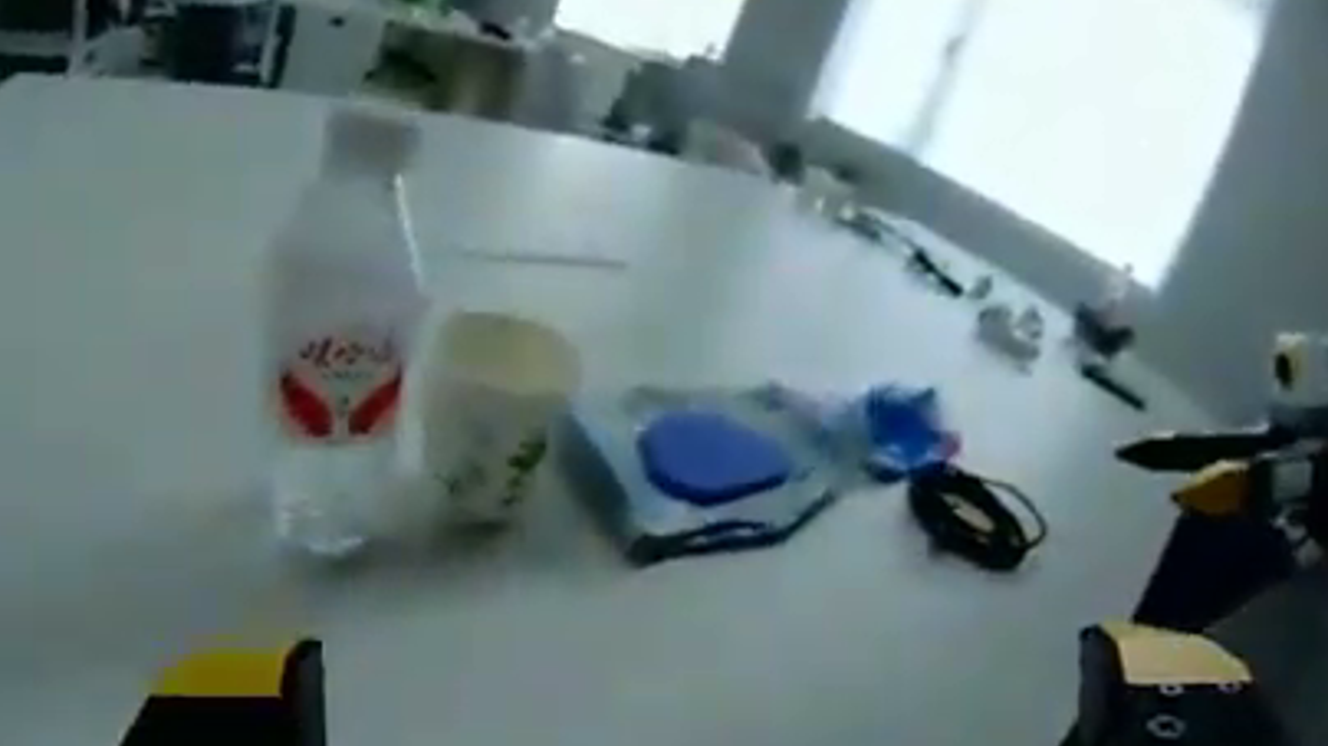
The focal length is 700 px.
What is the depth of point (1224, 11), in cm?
172.7
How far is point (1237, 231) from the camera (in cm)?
181.2
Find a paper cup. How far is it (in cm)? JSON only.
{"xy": [484, 425], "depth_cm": 27.2}
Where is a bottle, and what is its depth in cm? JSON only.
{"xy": [343, 300], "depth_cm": 20.7}
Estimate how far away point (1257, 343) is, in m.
1.778
